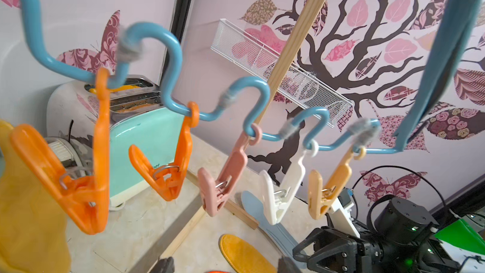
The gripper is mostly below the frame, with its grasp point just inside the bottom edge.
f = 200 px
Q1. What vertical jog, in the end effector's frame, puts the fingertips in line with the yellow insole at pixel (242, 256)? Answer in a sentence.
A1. For the arm to point straight at the yellow insole at pixel (242, 256), its up/down shift in the tool frame is 12.4 inches down.

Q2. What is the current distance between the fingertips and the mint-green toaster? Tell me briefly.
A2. 13.6 inches.

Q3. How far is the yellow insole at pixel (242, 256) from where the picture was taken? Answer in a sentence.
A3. The yellow insole at pixel (242, 256) sits about 18.3 inches away.

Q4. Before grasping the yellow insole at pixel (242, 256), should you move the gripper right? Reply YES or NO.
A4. YES.

